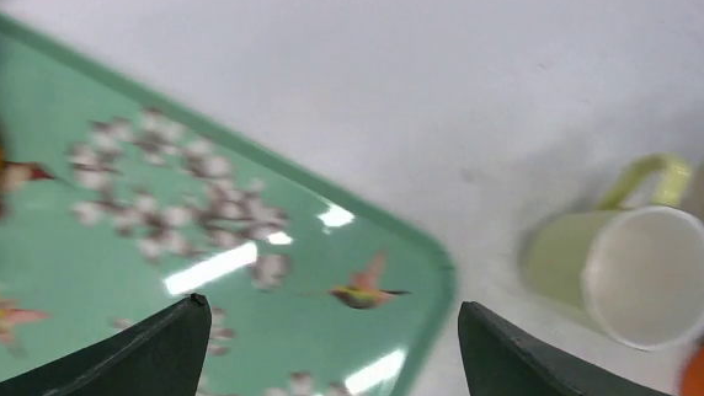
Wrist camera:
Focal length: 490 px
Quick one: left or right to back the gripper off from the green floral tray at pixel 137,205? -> right
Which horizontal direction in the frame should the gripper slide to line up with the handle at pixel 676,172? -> right
